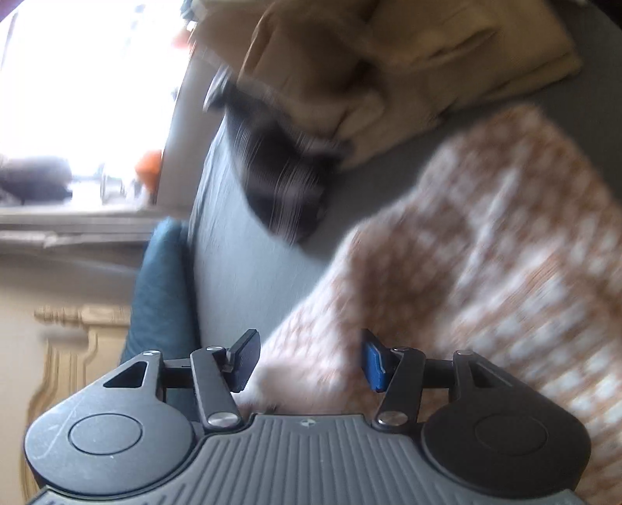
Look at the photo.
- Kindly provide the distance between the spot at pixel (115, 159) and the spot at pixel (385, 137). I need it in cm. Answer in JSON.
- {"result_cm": 231.7}
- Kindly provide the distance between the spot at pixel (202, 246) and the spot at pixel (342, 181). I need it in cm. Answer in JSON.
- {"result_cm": 56.0}
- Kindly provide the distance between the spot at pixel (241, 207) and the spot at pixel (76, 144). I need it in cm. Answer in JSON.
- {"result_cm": 215.8}
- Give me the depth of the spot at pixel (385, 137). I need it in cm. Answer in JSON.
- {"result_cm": 18.1}
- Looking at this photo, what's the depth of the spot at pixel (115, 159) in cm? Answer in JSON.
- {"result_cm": 176.1}
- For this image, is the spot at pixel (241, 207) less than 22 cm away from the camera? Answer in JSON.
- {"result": false}
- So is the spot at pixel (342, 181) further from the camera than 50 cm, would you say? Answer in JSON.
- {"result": false}
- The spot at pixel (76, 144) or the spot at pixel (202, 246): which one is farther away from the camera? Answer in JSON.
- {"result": "spot at pixel (76, 144)"}
